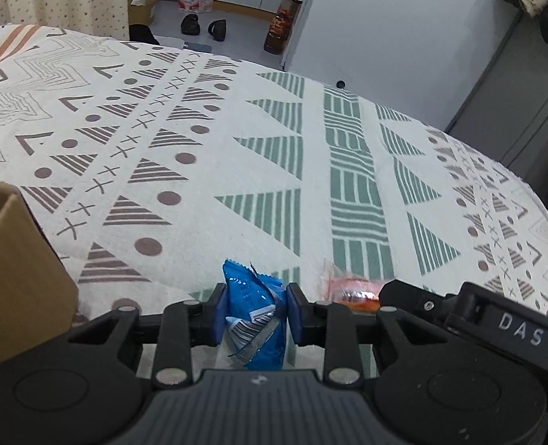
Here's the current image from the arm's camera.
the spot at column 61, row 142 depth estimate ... 220 millimetres
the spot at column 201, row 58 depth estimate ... 368 millimetres
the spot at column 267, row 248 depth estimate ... 210 millimetres
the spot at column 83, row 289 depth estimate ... 147 millimetres
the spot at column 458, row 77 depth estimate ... 1121 millimetres
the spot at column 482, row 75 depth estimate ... 1062 millimetres
